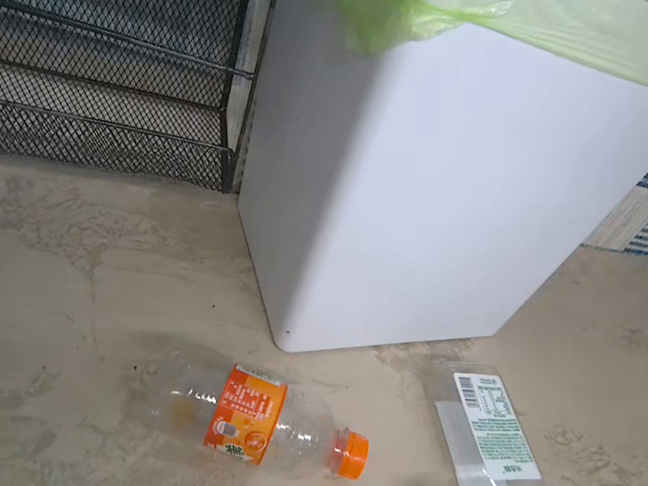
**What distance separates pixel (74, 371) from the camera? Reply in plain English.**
Approximately 35.4 centimetres.

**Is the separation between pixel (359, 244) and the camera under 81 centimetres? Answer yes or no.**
Yes

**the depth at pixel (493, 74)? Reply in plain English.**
Somewhere near 27.6 centimetres.

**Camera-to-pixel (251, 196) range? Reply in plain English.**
About 47.8 centimetres from the camera.

